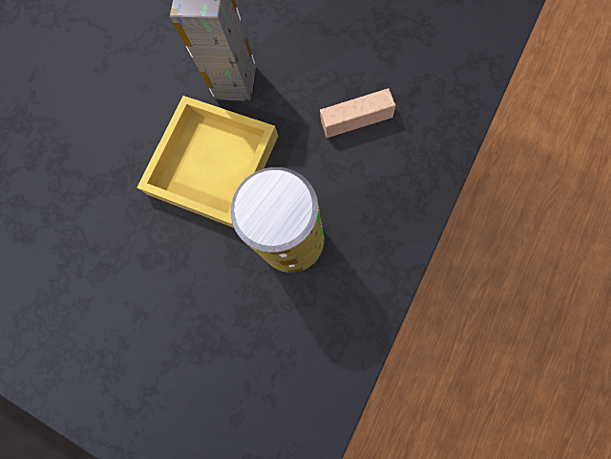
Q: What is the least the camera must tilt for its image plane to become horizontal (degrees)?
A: 14°
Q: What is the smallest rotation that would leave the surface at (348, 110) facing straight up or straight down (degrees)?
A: 0°
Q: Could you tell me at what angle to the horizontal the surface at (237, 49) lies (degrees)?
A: 90°
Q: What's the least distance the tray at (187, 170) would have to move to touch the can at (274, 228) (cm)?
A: 2.6 cm
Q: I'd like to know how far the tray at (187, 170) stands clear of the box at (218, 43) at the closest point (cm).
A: 1.7 cm
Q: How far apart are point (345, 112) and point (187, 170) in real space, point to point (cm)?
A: 18.1 cm
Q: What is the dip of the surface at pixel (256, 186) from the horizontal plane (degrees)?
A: 0°
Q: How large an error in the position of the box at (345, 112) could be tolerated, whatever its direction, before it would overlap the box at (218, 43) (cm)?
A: 8.4 cm
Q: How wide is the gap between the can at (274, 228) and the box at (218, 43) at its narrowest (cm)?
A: 13.6 cm
